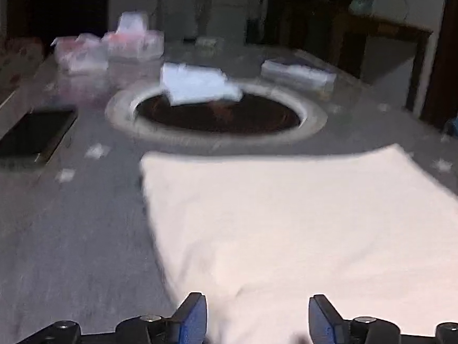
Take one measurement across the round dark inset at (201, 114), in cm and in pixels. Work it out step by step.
Actual size ≈ 22.8 cm
Endpoints: (135, 114), (297, 114)
Size in the image = 297 - 135 = 162 px
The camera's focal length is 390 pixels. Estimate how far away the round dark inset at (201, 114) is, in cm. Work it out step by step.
Distance from the camera = focal length × actual size / size in the image = 390 × 22.8 / 162 = 54.9 cm
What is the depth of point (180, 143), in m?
0.418
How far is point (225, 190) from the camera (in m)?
0.318
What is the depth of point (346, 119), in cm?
55.3
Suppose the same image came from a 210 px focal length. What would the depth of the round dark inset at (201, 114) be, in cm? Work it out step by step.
Distance from the camera = focal length × actual size / size in the image = 210 × 22.8 / 162 = 29.6 cm
